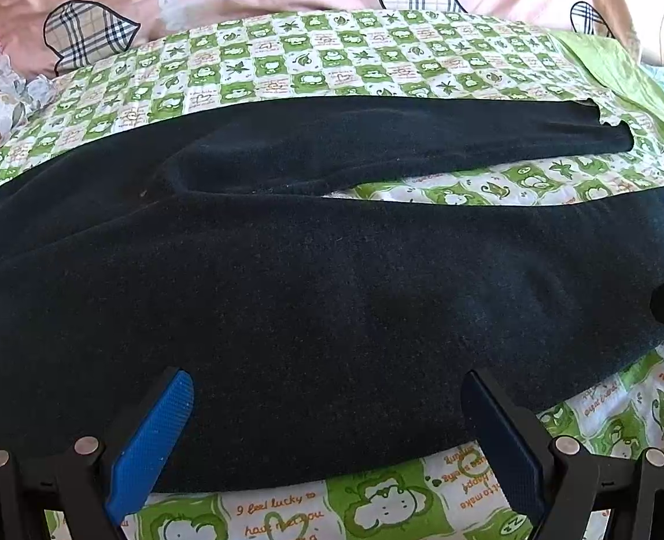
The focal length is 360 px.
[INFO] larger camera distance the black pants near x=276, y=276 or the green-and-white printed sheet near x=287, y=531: the black pants
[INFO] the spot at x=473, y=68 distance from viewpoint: 16 in
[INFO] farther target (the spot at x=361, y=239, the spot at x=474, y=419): the spot at x=361, y=239
